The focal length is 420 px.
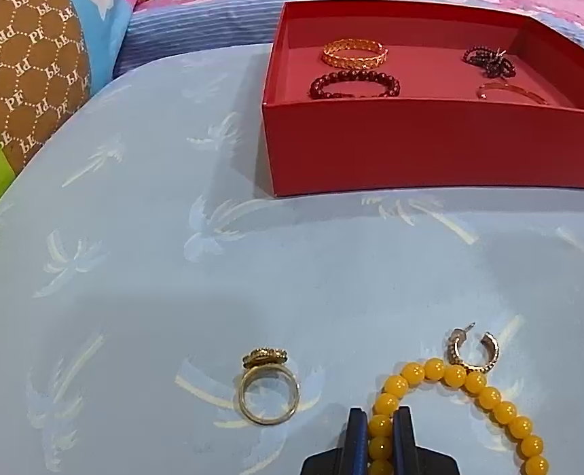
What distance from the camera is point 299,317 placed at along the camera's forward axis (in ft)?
0.493

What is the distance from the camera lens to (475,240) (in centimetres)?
16.9

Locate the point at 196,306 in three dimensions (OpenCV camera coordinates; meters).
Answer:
(-0.038, 0.025, 0.160)

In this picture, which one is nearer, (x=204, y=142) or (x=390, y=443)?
(x=390, y=443)

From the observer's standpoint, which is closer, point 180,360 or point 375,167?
point 180,360

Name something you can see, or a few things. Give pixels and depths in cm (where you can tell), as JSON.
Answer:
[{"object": "red tray", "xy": [467, 156], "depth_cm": 18.1}, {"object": "gold ring", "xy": [267, 391]}, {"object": "blue table", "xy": [107, 292], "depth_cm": 17.0}, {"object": "orange bead bracelet", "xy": [504, 414]}, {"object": "gold hoop earring", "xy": [474, 350]}]

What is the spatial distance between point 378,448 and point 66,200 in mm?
219

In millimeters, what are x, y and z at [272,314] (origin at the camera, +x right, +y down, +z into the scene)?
(-7, 28, 153)

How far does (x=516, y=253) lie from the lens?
0.161 metres

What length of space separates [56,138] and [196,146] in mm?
151

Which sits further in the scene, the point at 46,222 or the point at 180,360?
the point at 46,222

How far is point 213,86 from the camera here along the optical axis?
320mm

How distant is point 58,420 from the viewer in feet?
0.421

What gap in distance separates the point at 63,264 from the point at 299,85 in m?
0.201

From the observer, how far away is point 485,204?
18.5 centimetres

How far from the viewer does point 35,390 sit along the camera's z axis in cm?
13.8

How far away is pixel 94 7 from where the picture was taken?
354 mm

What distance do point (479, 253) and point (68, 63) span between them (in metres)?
0.371
